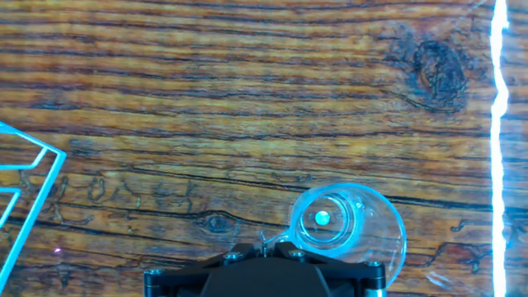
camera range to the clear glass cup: 41.4 cm
